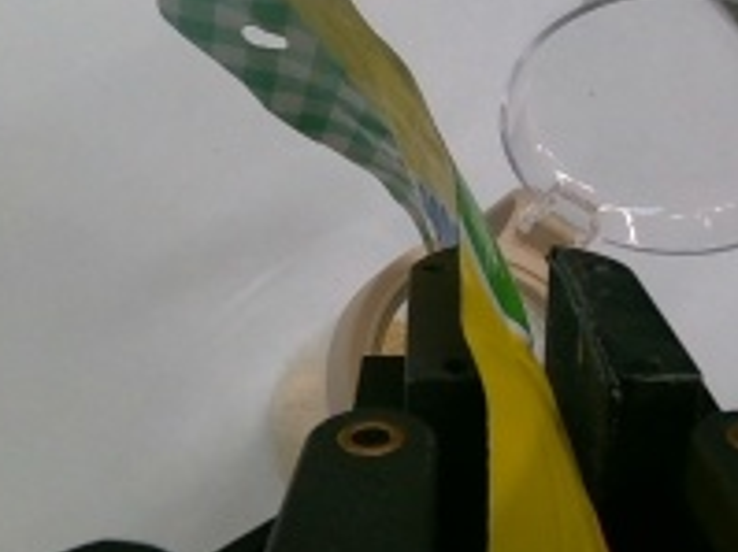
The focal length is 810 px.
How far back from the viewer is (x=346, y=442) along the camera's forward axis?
0.075 meters

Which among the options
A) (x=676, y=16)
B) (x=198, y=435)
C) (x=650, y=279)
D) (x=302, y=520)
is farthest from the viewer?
(x=650, y=279)

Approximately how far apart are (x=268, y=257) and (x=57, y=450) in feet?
0.315

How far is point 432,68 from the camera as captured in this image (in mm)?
350

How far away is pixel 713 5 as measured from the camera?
164 mm

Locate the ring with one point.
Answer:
[365, 320]

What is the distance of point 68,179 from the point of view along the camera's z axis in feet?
0.938

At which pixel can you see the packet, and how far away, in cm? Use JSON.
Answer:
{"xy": [524, 472], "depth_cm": 7.8}

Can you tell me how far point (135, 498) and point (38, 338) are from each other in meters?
0.060

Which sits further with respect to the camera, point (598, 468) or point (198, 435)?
point (198, 435)

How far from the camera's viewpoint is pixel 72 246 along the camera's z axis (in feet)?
0.917

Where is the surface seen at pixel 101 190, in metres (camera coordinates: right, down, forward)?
(-0.092, -0.029, 0.288)

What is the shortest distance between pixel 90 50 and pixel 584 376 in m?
0.267

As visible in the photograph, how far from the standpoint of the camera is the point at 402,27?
35.1 cm

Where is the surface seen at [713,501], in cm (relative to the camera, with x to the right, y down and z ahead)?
(3.0, 2.0, 6.7)

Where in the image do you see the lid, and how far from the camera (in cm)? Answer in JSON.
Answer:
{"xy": [676, 98], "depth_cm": 19.0}

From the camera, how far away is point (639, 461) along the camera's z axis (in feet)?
0.256

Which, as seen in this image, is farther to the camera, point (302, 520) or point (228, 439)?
point (228, 439)

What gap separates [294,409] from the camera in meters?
0.285

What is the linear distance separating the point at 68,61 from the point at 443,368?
0.256 m
